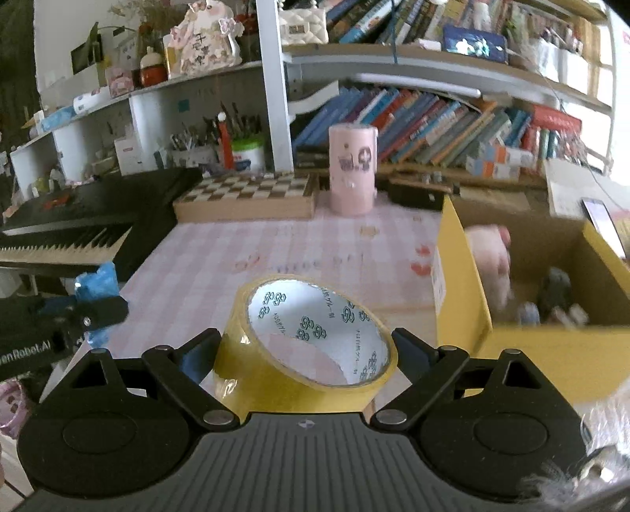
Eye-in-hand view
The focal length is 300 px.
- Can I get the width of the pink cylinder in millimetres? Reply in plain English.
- Somewhere near 82 millimeters.
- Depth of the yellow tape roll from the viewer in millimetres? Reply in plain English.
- Maybe 144 millimeters.
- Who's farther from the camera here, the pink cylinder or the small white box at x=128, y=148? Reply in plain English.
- The small white box, by depth.
